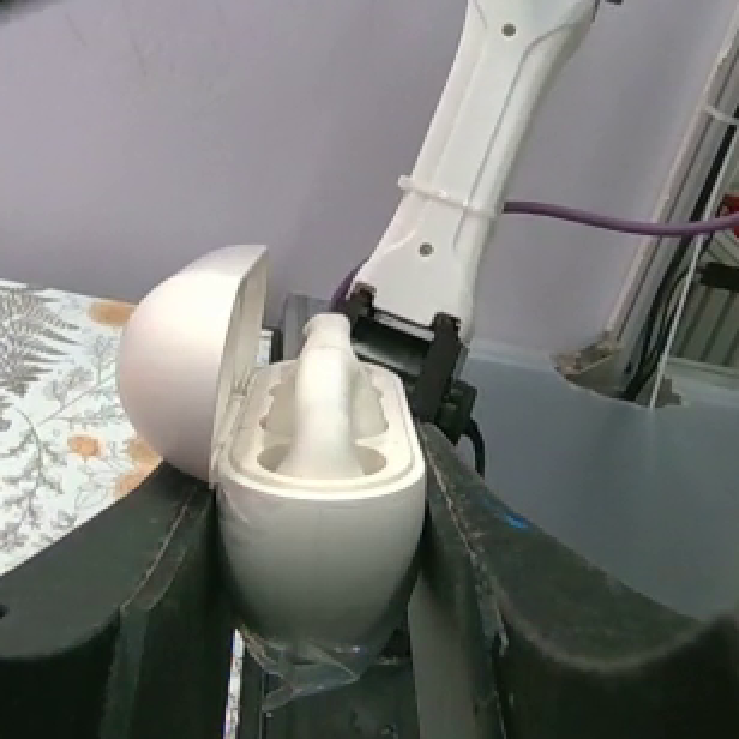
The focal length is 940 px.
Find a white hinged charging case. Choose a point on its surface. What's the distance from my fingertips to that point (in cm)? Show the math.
Where the fingertips would meet: at (322, 439), depth ~ 14.9 cm
White hinged charging case: at (305, 442), depth ~ 10.4 cm
Ahead = object depth - fingertip depth = 10.4 - 14.9 = -4.5 cm
Right of the fingertips ~ -0.1 cm
Down from the fingertips ~ -0.5 cm
Straight-line distance = sqrt(ahead**2 + right**2 + down**2) = sqrt((-4.5)**2 + (-0.1)**2 + (-0.5)**2) = 4.5 cm
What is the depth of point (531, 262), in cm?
80.2
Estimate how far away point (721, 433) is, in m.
0.789
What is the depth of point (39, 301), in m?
0.724
